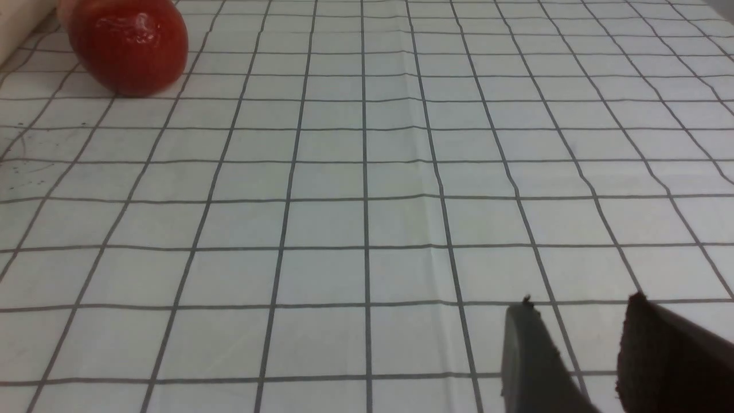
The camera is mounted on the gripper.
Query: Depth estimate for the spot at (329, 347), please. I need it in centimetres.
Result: 24.7 centimetres
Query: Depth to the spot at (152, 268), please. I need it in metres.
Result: 0.280 metres
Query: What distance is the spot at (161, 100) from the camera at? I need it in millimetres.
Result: 397 millimetres
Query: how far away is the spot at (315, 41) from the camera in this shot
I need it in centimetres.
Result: 46.8 centimetres
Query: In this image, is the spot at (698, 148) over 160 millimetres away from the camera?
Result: yes
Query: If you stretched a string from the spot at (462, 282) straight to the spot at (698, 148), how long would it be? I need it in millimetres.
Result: 195 millimetres
